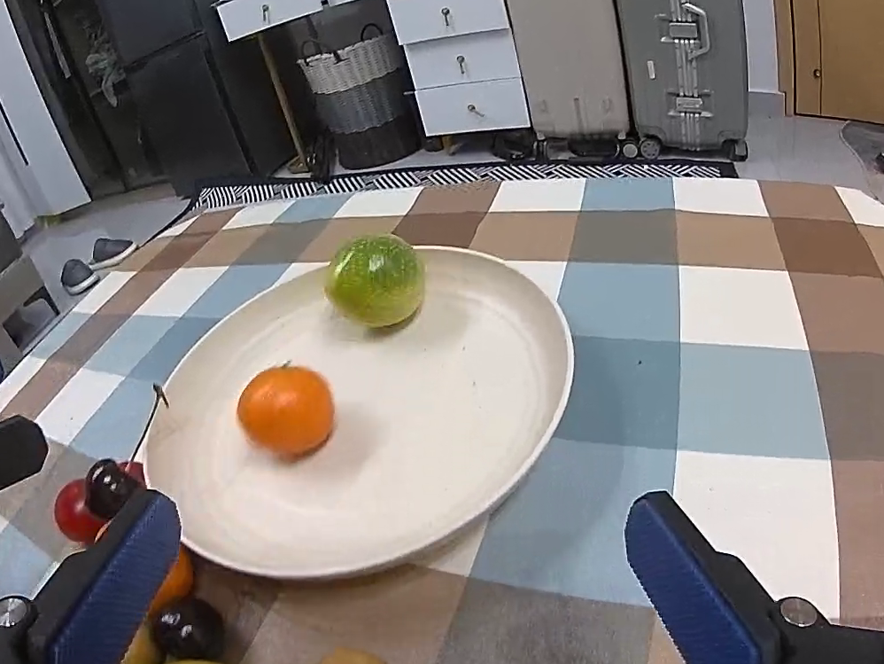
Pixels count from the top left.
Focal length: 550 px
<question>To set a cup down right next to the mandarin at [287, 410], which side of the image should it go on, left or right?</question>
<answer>left</answer>
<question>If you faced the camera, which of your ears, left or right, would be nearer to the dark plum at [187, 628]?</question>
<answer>right</answer>
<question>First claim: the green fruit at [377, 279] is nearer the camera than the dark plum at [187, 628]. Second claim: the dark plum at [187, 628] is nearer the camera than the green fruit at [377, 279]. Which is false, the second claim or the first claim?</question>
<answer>the first claim</answer>
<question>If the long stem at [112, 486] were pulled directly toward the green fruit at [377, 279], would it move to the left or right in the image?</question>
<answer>right</answer>
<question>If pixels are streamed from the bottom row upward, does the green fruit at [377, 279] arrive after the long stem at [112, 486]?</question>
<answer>yes</answer>
